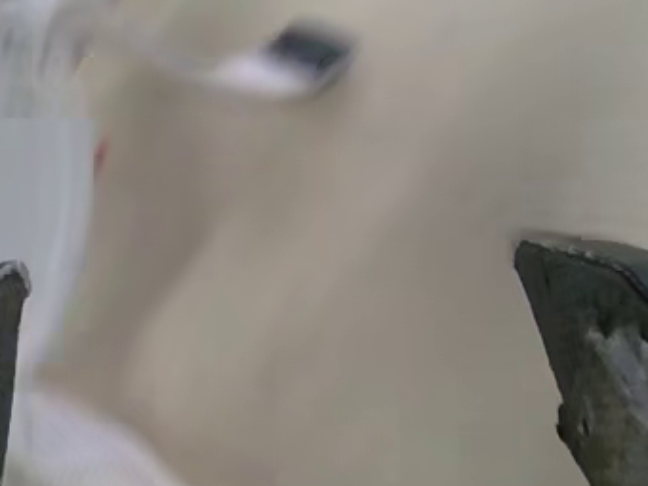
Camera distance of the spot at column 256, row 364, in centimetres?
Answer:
18
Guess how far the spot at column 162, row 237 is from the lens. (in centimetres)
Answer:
20
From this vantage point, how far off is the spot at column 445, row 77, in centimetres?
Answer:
19
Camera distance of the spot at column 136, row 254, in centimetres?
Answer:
20
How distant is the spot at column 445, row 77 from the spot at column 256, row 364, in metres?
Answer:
0.09
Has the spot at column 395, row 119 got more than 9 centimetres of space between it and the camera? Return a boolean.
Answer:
true
